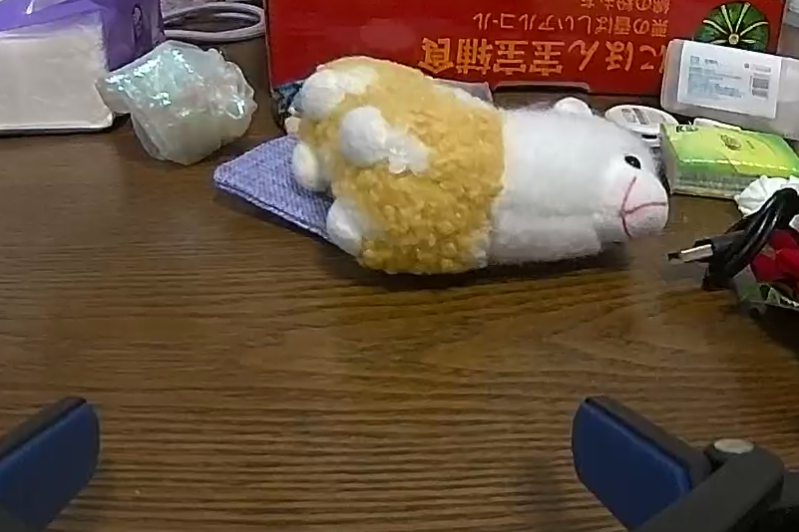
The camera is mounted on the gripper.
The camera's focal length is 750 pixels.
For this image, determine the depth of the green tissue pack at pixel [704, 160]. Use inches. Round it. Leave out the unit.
12
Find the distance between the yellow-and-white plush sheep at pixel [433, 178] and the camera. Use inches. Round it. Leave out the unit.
9
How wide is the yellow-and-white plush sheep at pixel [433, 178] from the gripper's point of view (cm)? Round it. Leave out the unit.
5
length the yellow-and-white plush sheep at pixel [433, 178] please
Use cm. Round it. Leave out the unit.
14
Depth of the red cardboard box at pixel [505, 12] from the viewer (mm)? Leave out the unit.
406
